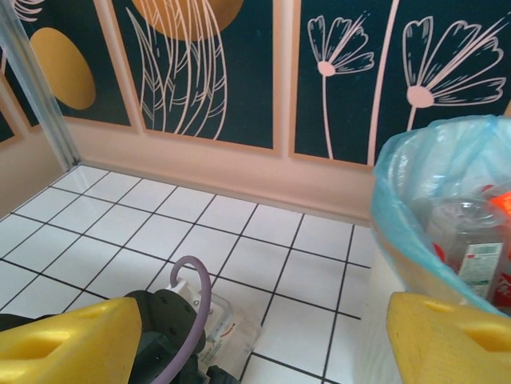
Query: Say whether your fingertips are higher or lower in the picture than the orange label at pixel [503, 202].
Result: lower
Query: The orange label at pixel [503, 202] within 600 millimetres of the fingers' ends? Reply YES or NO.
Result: YES
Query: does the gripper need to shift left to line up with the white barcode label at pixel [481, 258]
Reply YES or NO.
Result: NO
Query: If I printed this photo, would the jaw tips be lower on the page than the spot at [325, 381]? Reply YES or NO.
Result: NO
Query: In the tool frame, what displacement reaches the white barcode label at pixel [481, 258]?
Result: 176 millimetres right / 82 millimetres down / 131 millimetres forward
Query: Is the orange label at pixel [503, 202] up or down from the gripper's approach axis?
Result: down
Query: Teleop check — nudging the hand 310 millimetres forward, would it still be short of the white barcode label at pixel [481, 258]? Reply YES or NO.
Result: NO
